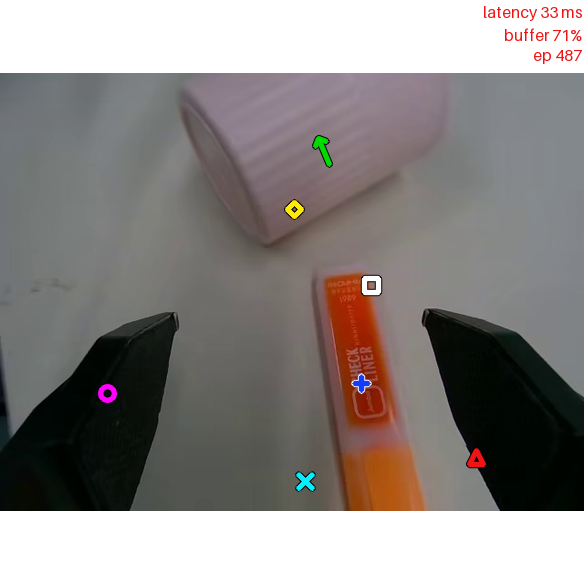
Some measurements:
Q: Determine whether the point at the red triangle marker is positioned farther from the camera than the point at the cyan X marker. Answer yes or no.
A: No.
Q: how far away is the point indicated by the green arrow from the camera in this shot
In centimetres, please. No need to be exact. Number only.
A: 13
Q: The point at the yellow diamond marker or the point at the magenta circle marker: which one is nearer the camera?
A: point at the magenta circle marker
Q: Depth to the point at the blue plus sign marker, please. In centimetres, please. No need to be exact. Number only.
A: 13
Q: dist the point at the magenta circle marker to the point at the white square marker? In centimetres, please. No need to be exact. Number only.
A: 12
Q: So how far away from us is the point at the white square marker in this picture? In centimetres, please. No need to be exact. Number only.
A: 16
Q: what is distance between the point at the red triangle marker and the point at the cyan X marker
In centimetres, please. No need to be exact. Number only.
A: 7
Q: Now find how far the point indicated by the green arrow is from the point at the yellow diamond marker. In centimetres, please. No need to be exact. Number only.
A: 3
